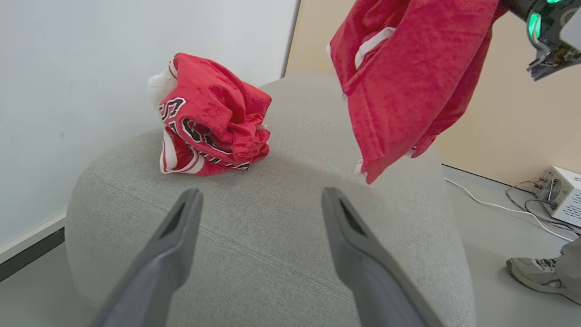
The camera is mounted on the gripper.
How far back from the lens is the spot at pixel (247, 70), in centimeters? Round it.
123 cm

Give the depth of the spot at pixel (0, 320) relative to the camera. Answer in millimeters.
436 mm

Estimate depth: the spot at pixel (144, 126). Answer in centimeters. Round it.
76 cm

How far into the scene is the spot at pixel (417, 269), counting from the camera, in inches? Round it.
13 in

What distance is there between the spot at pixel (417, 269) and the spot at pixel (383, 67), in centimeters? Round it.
22 cm

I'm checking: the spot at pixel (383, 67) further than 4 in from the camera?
yes

